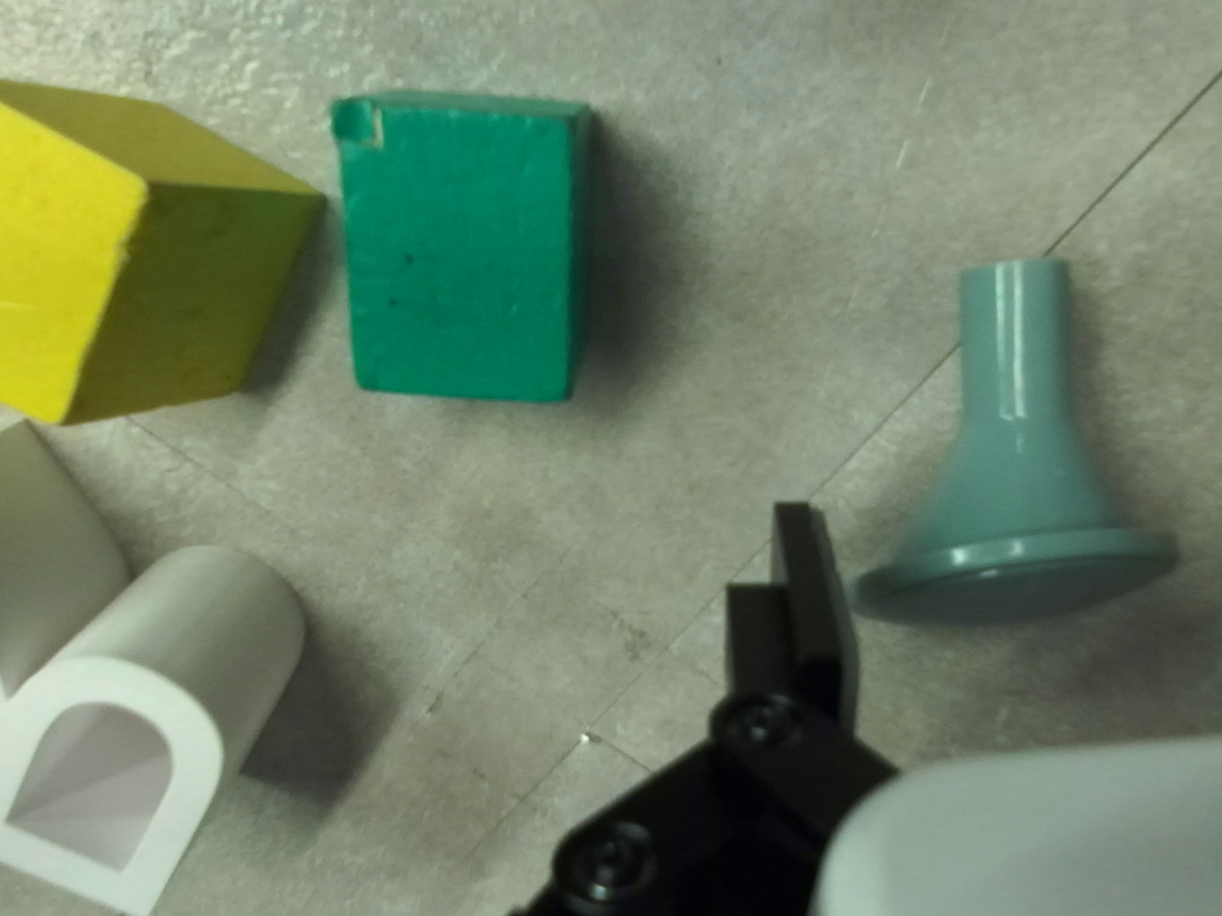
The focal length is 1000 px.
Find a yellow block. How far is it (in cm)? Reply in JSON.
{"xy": [91, 244], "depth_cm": 13.5}
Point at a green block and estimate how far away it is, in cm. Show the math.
Location: (467, 255)
Edge pixels: (449, 397), (462, 94)
Span in pixels = sqrt((462 - 449)^2 + (397 - 94)^2) = 303 px
Real span ≈ 4.2 cm
Depth = focal length * real span / span in pixels = 1000 * 4.2 / 303 = 13.9 cm
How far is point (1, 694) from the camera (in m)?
0.16
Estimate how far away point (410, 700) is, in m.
0.21
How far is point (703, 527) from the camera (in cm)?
19.2
